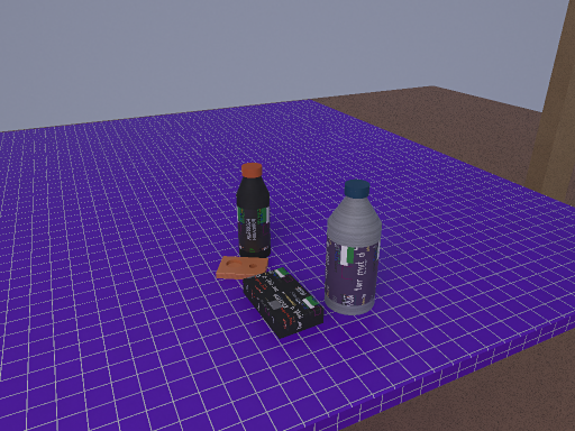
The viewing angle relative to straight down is 64°.
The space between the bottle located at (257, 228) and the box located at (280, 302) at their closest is 68 mm.
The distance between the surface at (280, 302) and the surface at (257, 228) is 148 mm.
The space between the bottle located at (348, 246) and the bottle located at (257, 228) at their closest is 126 mm.
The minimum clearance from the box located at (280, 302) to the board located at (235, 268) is 14 mm.
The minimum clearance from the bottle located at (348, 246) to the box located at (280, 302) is 24 mm.
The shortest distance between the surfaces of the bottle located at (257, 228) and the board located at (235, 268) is 5 mm.
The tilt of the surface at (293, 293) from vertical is 90°.
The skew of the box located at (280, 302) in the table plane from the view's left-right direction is 61°.
